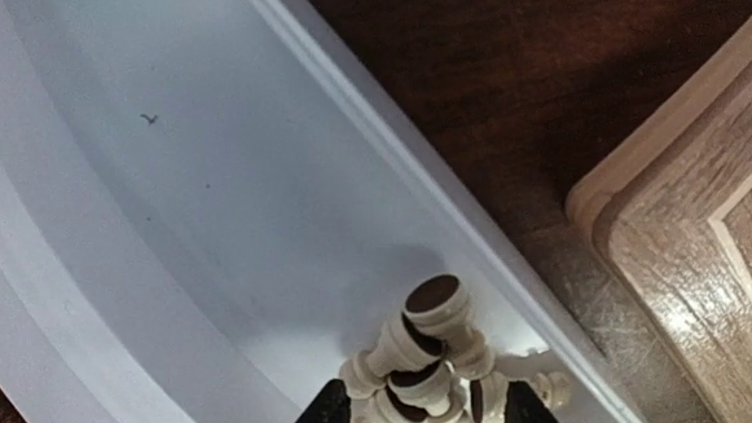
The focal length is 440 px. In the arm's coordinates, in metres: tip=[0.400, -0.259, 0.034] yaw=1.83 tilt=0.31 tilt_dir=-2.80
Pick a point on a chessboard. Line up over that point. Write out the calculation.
Chessboard: at (672, 208)
Going straight down, the gripper lands at: (428, 396)
Offset right in the picture ≈ 0.053 m
Offset up in the picture ≈ 0.047 m
Picture right, in the arm's axes = (cos(yaw), sin(yaw)) = (cos(1.83), sin(1.83)) = (-0.256, 0.967)
Picture up, in the arm's axes = (-sin(yaw), cos(yaw)) = (-0.967, -0.256)
Move = offset right * picture right + offset up * picture up = 0.053 * (-0.256, 0.967) + 0.047 * (-0.967, -0.256) = (-0.059, 0.039) m
New position = tip + move = (0.400, -0.259) + (-0.059, 0.039) = (0.341, -0.220) m
Length of the move = sqrt((-0.059)^2 + 0.039^2) = 0.071 m
Lined up before the move (within 0.02 m)? 0.071 >= 0.02, so no
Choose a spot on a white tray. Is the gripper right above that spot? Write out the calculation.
White tray: at (197, 260)
Going straight down, the gripper lands at: (428, 396)
Offset right in the picture ≈ -0.065 m
Offset up in the picture ≈ 0.027 m
Picture right, in the arm's axes = (cos(yaw), sin(yaw)) = (cos(1.83), sin(1.83)) = (-0.256, 0.967)
Picture up, in the arm's axes = (-sin(yaw), cos(yaw)) = (-0.967, -0.256)
Move = offset right * picture right + offset up * picture up = -0.065 * (-0.256, 0.967) + 0.027 * (-0.967, -0.256) = (-0.009, -0.070) m
New position = tip + move = (0.400, -0.259) + (-0.009, -0.070) = (0.391, -0.329) m
Length of the move = sqrt((-0.009)^2 + (-0.070)^2) = 0.071 m
Lined up (within 0.02 m)? 0.071 >= 0.02, so no
